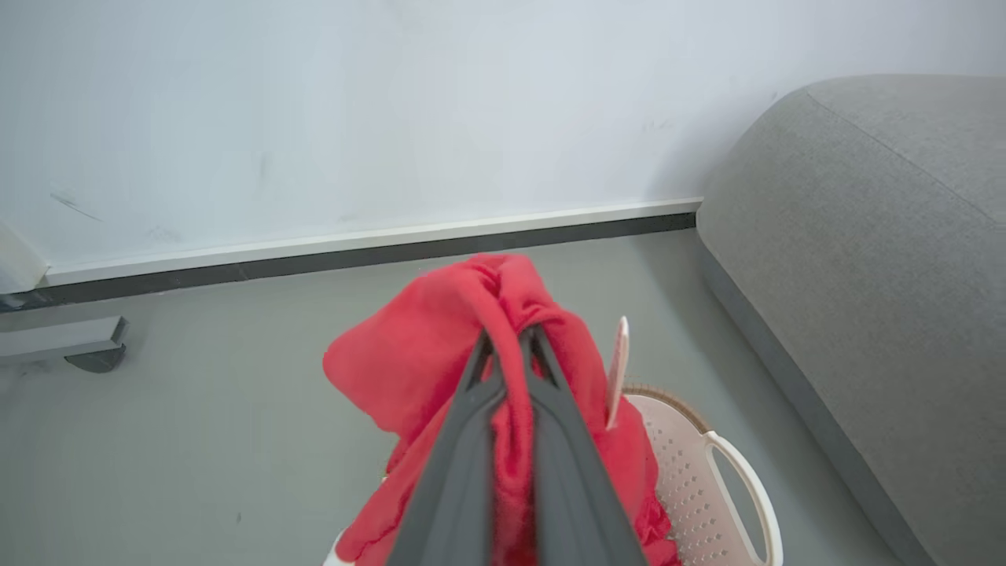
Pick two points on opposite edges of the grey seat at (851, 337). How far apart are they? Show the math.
Real size ≈ 47.3 cm
Edges: (851, 78), (851, 492)
Apparent size = 492 - 78 = 414 px
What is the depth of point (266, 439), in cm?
48.3
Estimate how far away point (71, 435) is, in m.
0.47
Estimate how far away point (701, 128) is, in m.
0.62
